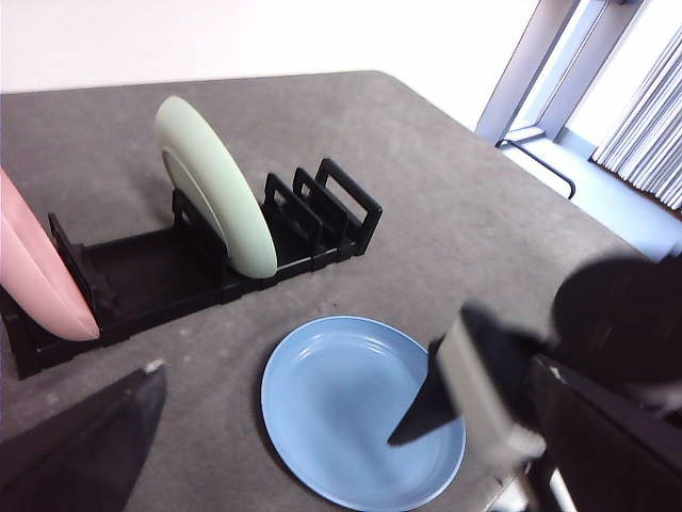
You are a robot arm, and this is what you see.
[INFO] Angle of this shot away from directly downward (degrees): 50
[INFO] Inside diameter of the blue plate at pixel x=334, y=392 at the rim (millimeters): 189
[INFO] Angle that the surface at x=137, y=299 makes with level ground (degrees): 3
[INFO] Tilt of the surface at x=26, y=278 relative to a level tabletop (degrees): 82
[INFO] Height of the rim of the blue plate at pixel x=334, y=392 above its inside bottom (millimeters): 18
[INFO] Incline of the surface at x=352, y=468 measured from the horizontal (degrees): 5
